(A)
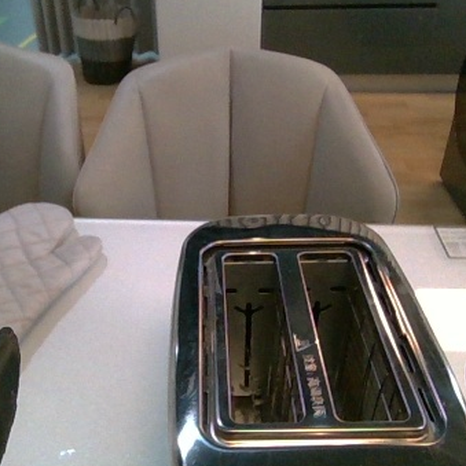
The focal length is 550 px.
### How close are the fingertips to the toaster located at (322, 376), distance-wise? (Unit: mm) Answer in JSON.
{"value_mm": 211}

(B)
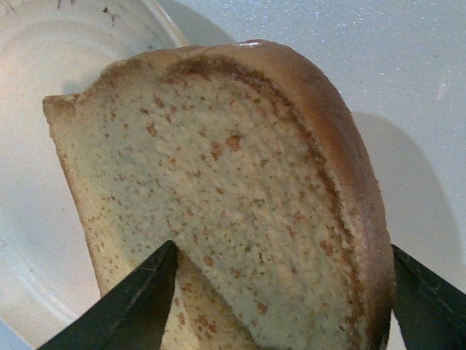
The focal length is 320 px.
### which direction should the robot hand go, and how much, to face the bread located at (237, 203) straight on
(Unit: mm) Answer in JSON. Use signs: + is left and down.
{"left_mm": 12, "down_mm": -25}

